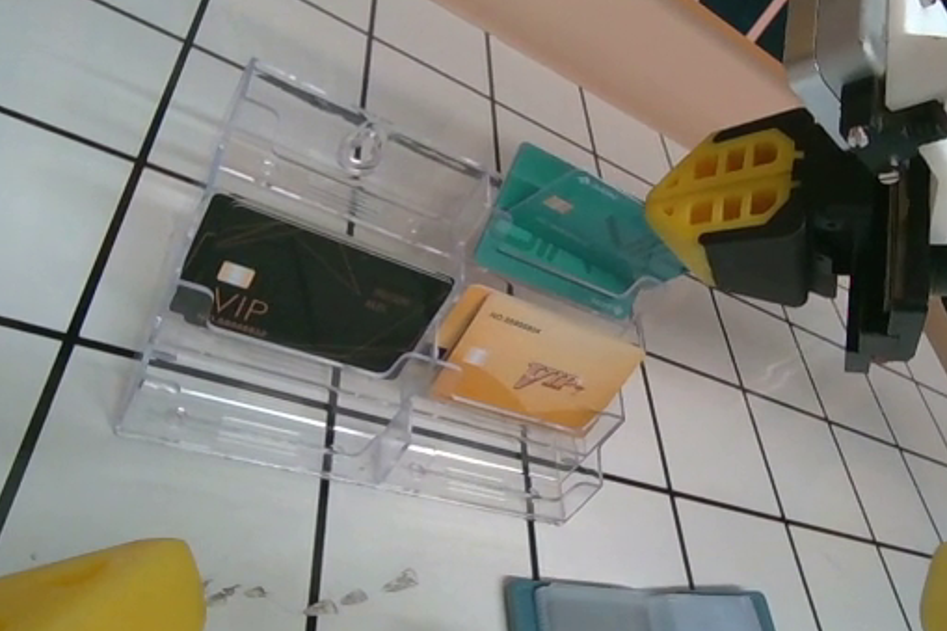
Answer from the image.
> If the black card near 289,285 should be pushed away from the orange-tan card near 525,360, do the fingers go on its right or left side in the camera image?
right
> When the black card near 289,285 and the orange-tan card near 525,360 are slid together sideways, which edge of the black card near 289,285 makes contact, left or right?
right
